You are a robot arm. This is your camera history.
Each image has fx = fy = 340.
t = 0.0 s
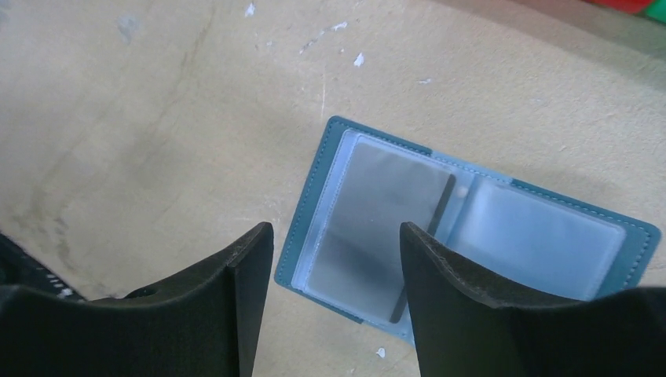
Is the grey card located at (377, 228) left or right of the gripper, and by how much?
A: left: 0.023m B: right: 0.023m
B
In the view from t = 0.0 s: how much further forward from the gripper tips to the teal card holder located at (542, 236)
0.008m
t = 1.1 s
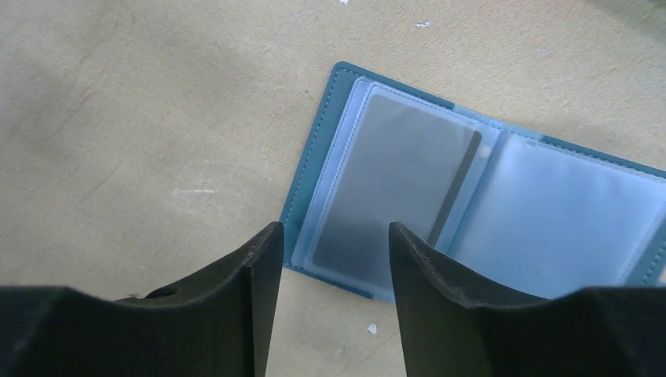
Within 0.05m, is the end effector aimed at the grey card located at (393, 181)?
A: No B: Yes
B
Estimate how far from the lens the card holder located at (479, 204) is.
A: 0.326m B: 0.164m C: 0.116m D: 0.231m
B
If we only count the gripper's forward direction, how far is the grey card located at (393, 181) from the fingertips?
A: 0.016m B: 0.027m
B
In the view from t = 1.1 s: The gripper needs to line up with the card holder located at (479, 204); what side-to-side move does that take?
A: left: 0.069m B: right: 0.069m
B
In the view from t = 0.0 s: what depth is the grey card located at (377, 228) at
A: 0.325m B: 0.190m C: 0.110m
B
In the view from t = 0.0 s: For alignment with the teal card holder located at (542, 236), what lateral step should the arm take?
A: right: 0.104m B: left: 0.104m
A
